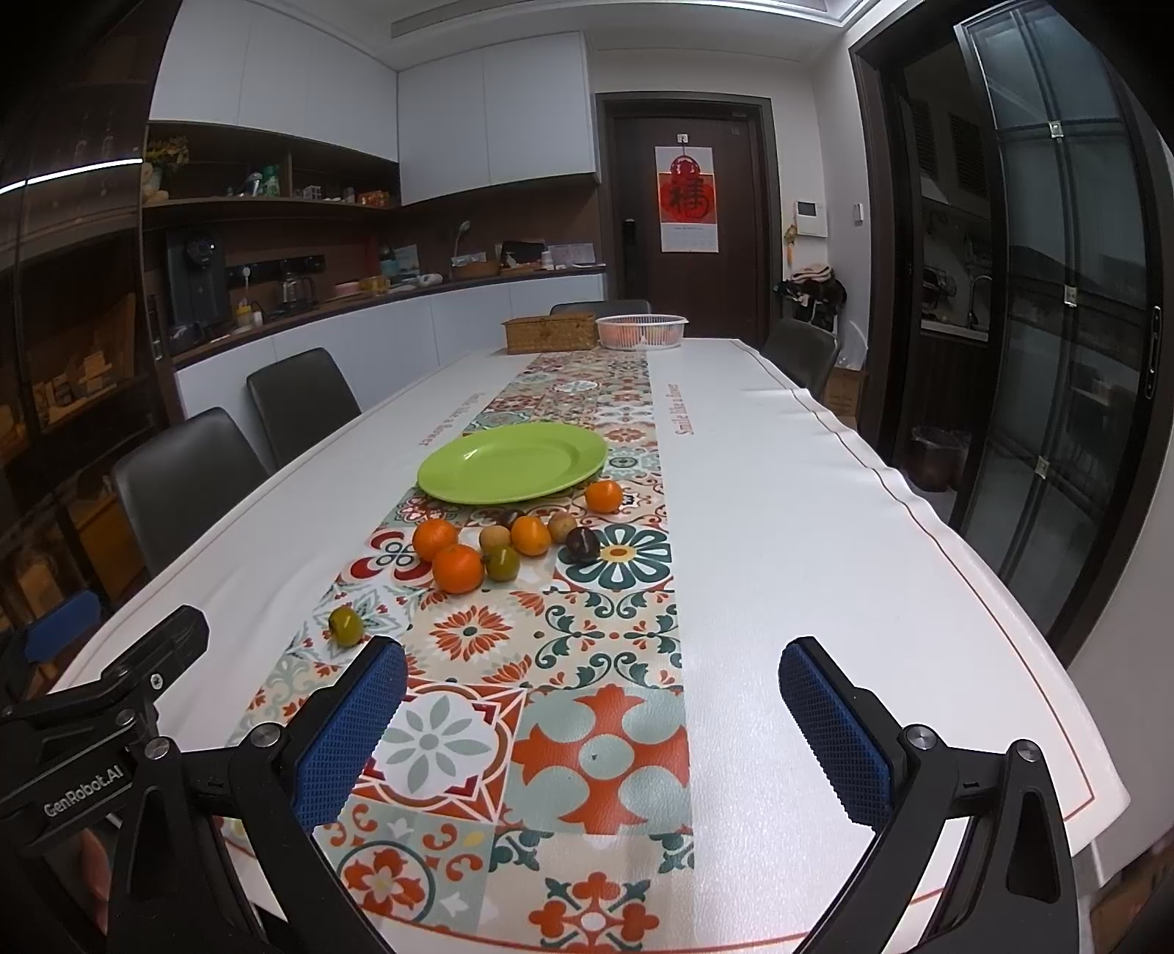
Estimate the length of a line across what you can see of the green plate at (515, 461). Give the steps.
Physical size: about 21.9 cm
Edge pixels: (418, 480), (606, 446)
Size in pixels = sqrt((606 - 418)^2 + (480 - 446)^2) = 191 px
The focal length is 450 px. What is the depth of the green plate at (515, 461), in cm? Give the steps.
Depth = focal length * physical size / size in pixels = 450 * 21.9 / 191 = 51.6 cm
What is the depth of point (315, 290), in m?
1.568
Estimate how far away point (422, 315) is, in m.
2.006
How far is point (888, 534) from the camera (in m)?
0.364
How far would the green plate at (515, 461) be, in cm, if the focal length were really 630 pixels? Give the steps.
Depth = focal length * physical size / size in pixels = 630 * 21.9 / 191 = 72.2 cm
